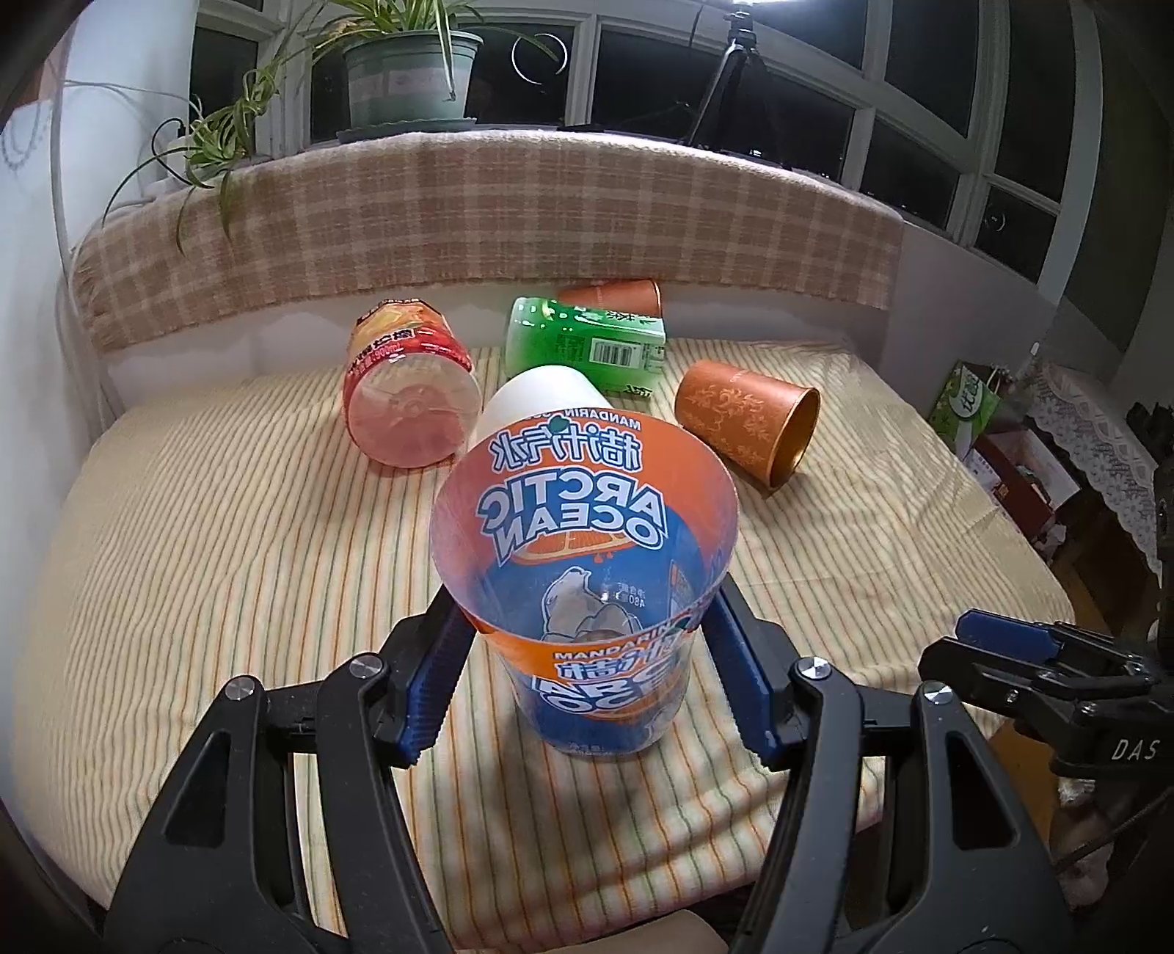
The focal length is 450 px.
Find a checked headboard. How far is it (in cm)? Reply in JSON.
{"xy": [477, 220], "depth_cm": 32.3}
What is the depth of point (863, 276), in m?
0.43
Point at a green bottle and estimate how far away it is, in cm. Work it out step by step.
Position in the image: (587, 345)
Edge pixels: (505, 333), (664, 359)
Apparent size = √((664 − 505)² + (359 − 333)²) = 161 px
Physical size ≈ 11.7 cm
Distance = focal length × physical size ÷ apparent size = 450 × 11.7 ÷ 161 = 32.7 cm
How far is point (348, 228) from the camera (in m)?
0.29
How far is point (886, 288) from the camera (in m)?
0.43
